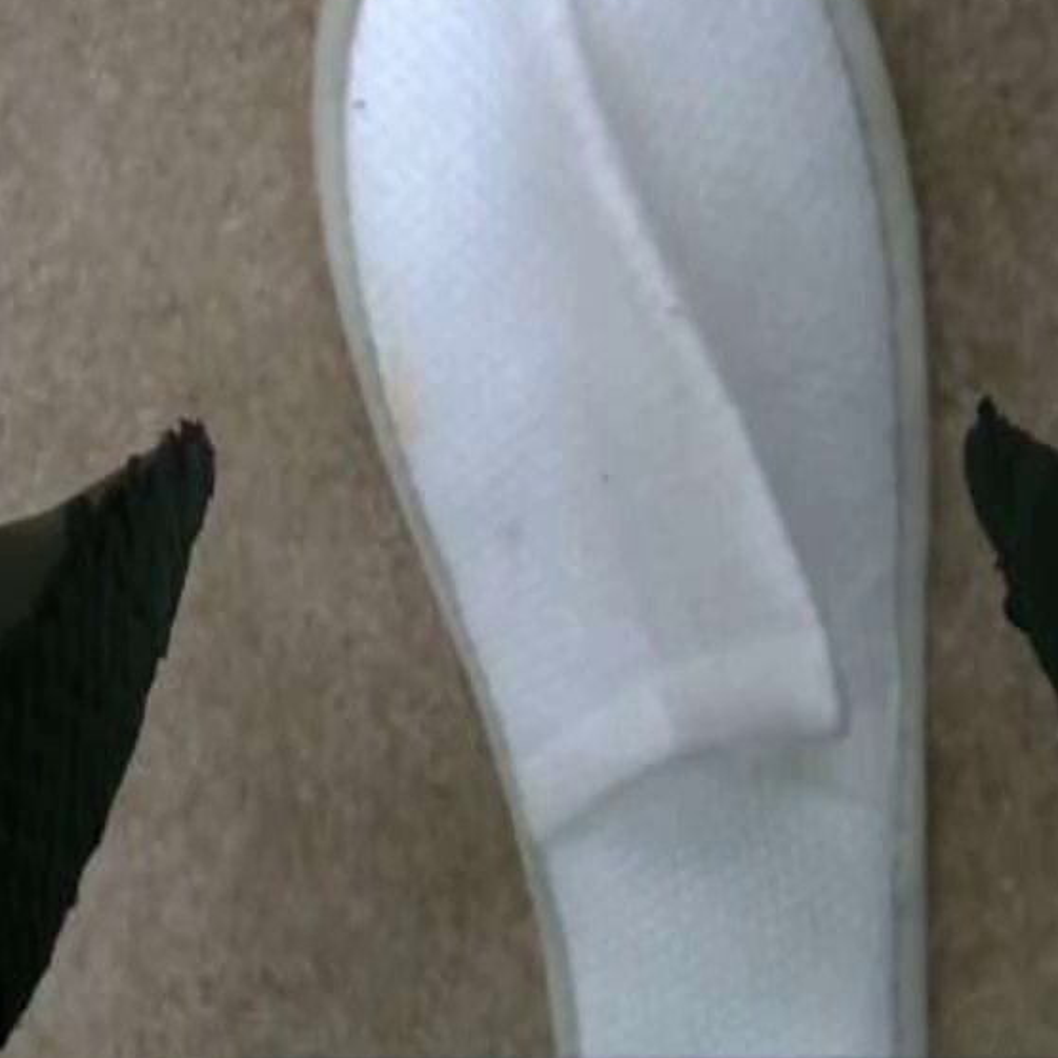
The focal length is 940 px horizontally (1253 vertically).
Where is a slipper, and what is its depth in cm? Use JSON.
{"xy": [633, 345], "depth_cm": 15.7}
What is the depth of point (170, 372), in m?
0.23
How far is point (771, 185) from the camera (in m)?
0.17
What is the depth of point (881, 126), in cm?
17.4
